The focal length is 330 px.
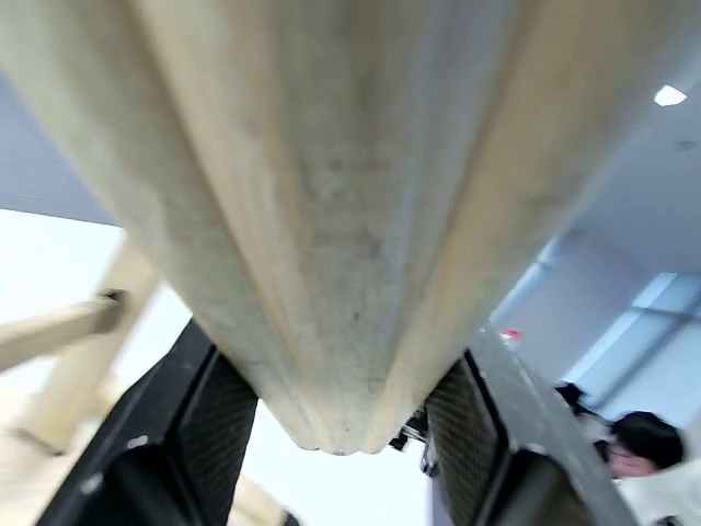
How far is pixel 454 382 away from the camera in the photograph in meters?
0.06

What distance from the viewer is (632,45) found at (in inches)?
1.16

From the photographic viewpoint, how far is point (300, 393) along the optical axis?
2.87 inches

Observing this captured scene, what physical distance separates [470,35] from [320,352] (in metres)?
0.05

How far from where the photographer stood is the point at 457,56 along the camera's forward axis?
0.098 ft

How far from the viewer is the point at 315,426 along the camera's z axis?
3.60 inches

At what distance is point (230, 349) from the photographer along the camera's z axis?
0.06 meters

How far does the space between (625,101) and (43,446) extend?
370mm

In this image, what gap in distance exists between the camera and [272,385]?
0.07m

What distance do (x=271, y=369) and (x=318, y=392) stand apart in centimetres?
1.2

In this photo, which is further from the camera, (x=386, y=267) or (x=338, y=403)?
(x=338, y=403)

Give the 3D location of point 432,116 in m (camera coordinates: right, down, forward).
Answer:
(0.008, -0.016, 0.033)

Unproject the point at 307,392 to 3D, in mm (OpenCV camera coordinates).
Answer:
(-9, 24, 72)

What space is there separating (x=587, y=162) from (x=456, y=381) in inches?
1.68

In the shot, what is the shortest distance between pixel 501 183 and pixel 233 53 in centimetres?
3.0

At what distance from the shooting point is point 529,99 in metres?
0.03

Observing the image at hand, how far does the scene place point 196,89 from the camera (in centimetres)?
3.1

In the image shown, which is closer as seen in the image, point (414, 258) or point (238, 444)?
point (414, 258)

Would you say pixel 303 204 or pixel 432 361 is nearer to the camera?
pixel 303 204

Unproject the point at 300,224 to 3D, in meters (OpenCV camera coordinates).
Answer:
(-0.006, -0.007, 0.040)

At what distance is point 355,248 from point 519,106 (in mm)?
23
